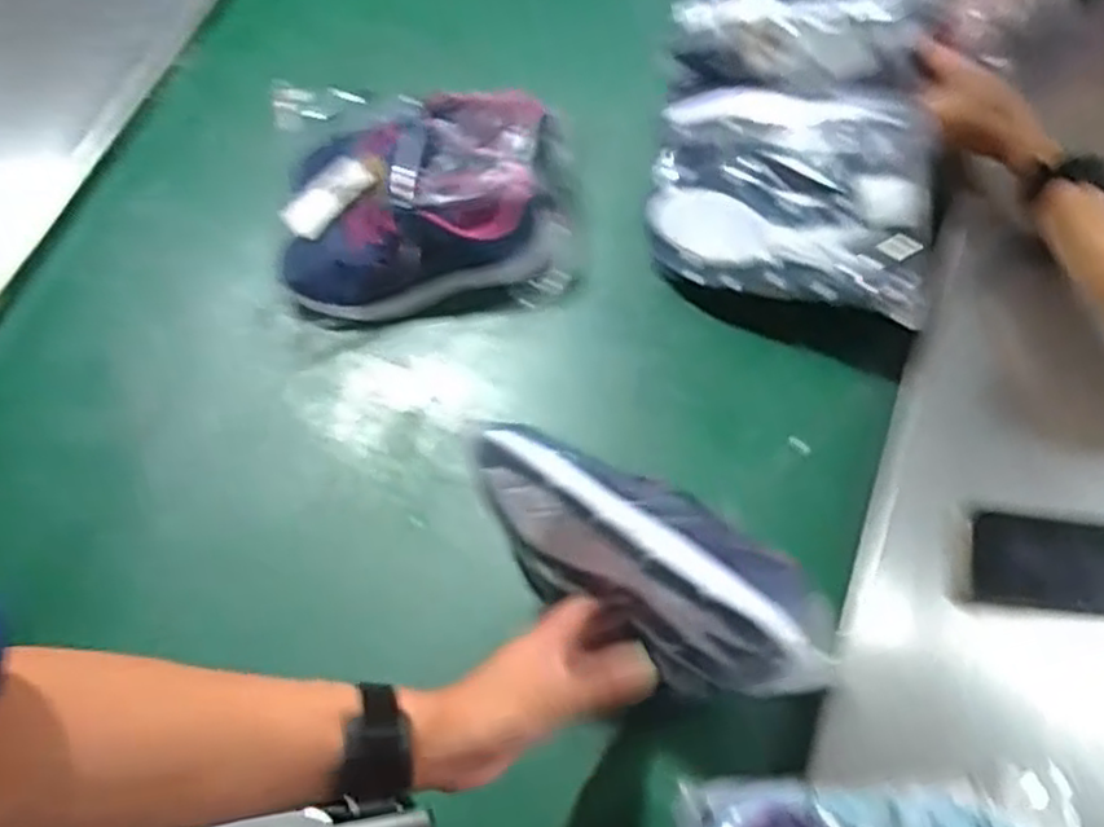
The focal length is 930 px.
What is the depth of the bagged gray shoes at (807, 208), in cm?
81.2
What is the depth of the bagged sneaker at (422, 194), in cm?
83.1
